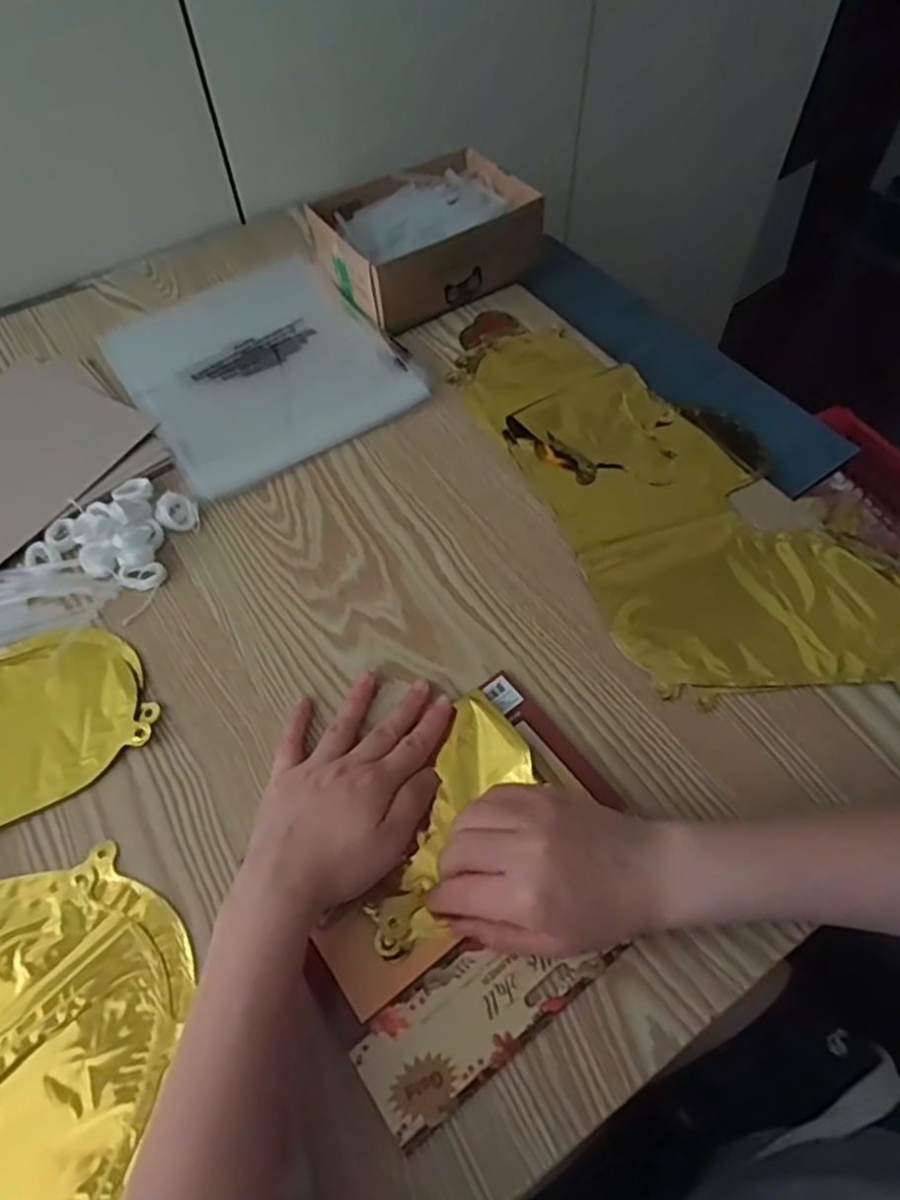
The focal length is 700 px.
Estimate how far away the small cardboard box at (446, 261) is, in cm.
65.3
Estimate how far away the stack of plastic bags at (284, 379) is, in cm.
61.2
